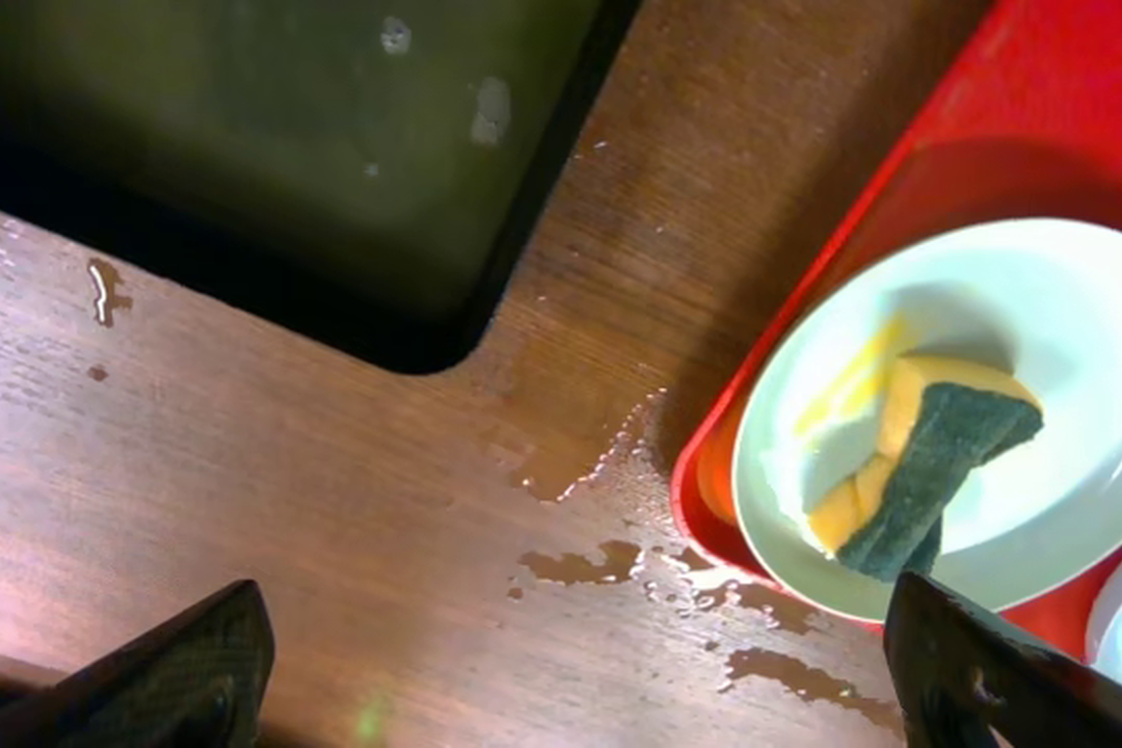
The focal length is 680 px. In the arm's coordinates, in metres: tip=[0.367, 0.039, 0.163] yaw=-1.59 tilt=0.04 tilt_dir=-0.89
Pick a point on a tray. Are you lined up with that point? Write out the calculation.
Tray: at (1077, 123)
Going straight down, the gripper lands at: (569, 272)
Error right in the picture ≈ 0.176 m
Error up in the picture ≈ 0.056 m
Picture right, in the arm's axes = (cos(yaw), sin(yaw)) = (cos(-1.59), sin(-1.59)) = (-0.019, -1.000)
Picture up, in the arm's axes = (-sin(yaw), cos(yaw)) = (1.000, -0.019)
Move = error right × picture right + error up × picture up = 0.176 × (-0.019, -1.000) + 0.056 × (1.000, -0.019) = (0.053, -0.177) m
Target = tip + move = (0.367, 0.039) + (0.053, -0.177) = (0.420, -0.138) m
Length of the move = √(0.053² + (-0.177)²) = 0.185 m
Lined up (within 0.02 m)? 0.185 ≥ 0.02, so no
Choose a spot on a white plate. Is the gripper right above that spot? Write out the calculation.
White plate: at (1046, 298)
Going straight down, the gripper lands at: (569, 272)
Error right in the picture ≈ 0.183 m
Error up in the picture ≈ -0.006 m
Picture right, in the arm's axes = (cos(yaw), sin(yaw)) = (cos(-1.59), sin(-1.59)) = (-0.019, -1.000)
Picture up, in the arm's axes = (-sin(yaw), cos(yaw)) = (1.000, -0.019)
Move = error right × picture right + error up × picture up = 0.183 × (-0.019, -1.000) + (-0.006) × (1.000, -0.019) = (-0.009, -0.183) m
Target = tip + move = (0.367, 0.039) + (-0.009, -0.183) = (0.358, -0.144) m
Length of the move = √((-0.009)² + (-0.183)²) = 0.183 m
Lined up (within 0.02 m)? 0.183 ≥ 0.02, so no
